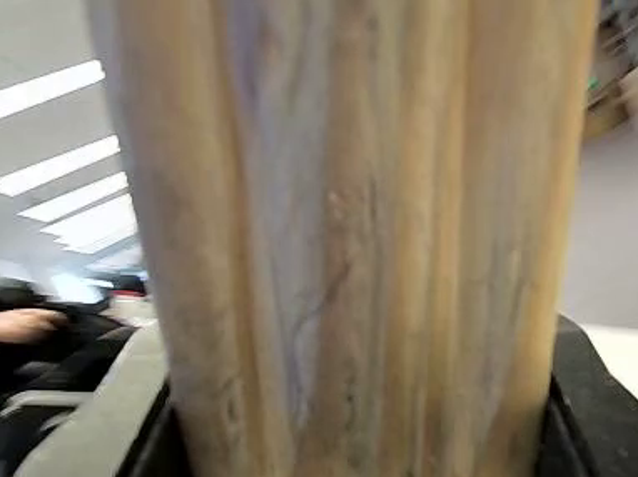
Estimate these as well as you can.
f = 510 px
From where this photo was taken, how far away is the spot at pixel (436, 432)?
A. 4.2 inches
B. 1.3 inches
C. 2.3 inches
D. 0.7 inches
C

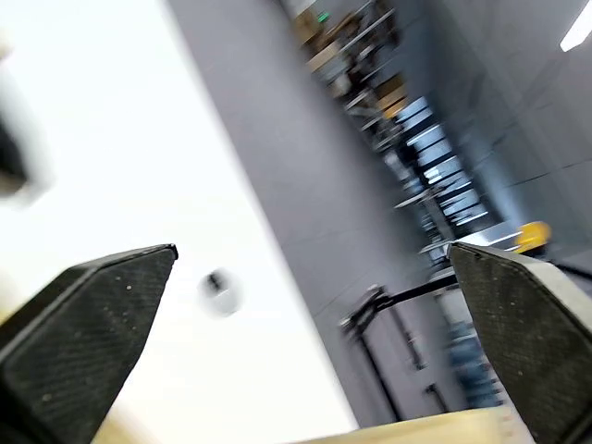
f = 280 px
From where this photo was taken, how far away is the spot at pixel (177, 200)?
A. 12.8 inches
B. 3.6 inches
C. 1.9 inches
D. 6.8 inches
A

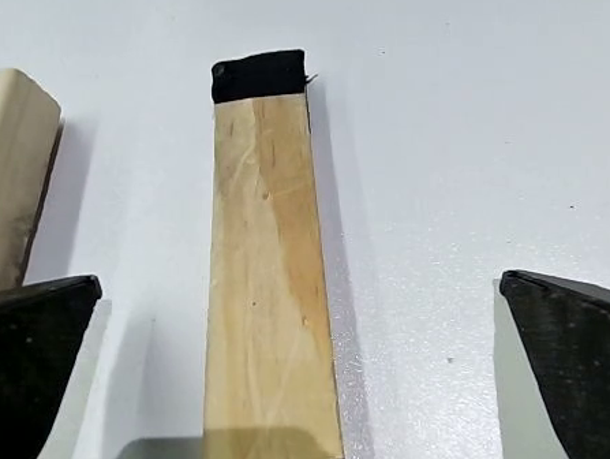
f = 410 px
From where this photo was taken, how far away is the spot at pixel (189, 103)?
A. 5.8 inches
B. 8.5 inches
A

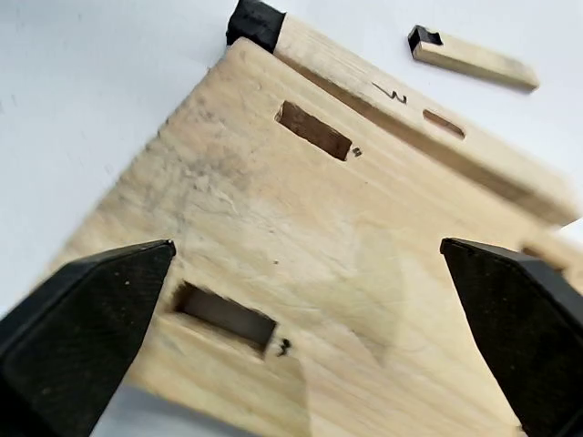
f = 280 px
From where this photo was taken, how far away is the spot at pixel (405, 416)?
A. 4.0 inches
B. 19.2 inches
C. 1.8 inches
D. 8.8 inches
A

